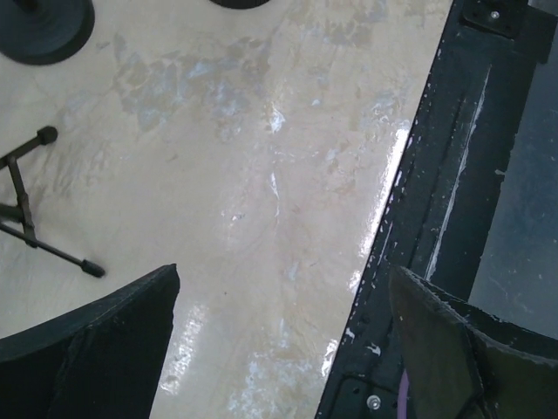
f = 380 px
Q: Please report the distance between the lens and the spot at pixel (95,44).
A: roughly 41.5 centimetres
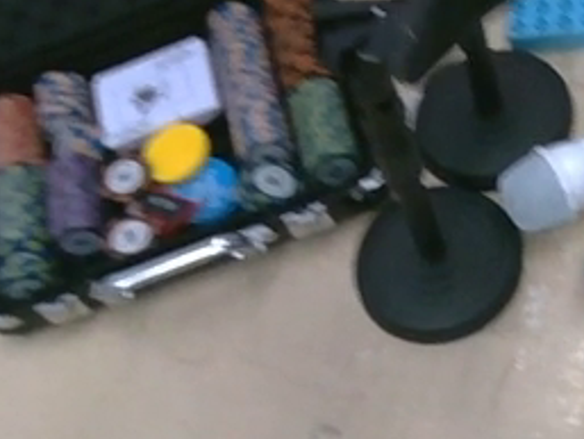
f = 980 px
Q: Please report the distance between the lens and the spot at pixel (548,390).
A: roughly 56.7 centimetres
